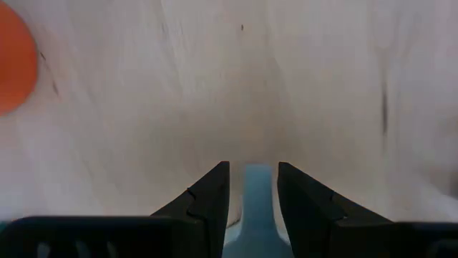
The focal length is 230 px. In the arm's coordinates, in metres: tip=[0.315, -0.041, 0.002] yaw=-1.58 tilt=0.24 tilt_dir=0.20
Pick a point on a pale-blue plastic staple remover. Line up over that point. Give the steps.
Pale-blue plastic staple remover: at (255, 204)
Going straight down, the gripper lands at: (251, 165)
Offset right in the image ≈ 0.002 m
Offset up in the image ≈ -0.021 m
Image right, in the arm's axes = (cos(yaw), sin(yaw)) = (cos(-1.58), sin(-1.58)) = (-0.009, -1.000)
Image up, in the arm's axes = (-sin(yaw), cos(yaw)) = (1.000, -0.009)
Move = offset right × image right + offset up × image up = 0.002 × (-0.009, -1.000) + (-0.021) × (1.000, -0.009) = (-0.021, -0.002) m
Goal = tip + move = (0.315, -0.041) + (-0.021, -0.002) = (0.294, -0.043) m
Distance to move = √((-0.021)² + (-0.002)²) = 0.021 m
Lined up before moving (within 0.02 m)? 0.021 ≥ 0.02, so no
